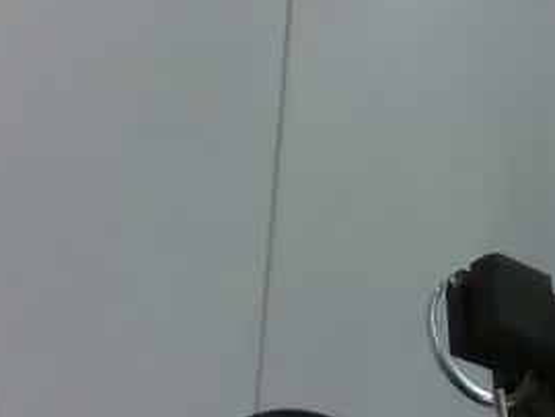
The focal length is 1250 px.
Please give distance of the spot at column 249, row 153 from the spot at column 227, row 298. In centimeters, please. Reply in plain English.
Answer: The vector from the spot at column 249, row 153 to the spot at column 227, row 298 has a length of 7.6 centimetres.
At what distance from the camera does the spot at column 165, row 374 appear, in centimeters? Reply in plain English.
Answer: Relative to the camera, the spot at column 165, row 374 sits at a depth of 59.8 centimetres.
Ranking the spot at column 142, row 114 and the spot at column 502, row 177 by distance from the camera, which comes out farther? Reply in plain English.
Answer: Checking the spot at column 142, row 114 against the spot at column 502, row 177, the farther from the camera turns out to be the spot at column 502, row 177.
